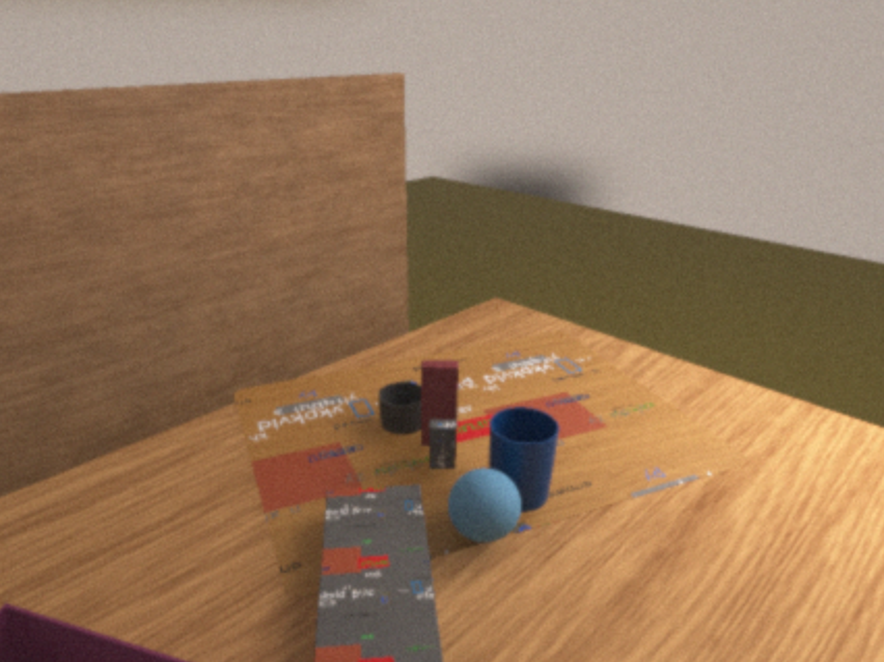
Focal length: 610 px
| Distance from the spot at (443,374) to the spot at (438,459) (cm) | 9cm |
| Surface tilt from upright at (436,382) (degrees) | 0° |
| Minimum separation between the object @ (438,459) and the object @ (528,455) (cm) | 4cm |
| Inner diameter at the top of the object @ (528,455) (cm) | 6cm |
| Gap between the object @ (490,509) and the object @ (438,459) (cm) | 7cm |
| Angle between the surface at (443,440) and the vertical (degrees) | 0° |
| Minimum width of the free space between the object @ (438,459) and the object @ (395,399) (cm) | 6cm |
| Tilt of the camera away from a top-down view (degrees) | 66° |
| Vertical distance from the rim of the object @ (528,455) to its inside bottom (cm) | 8cm |
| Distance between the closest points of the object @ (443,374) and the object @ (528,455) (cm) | 7cm |
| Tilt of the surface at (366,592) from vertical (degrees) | 90° |
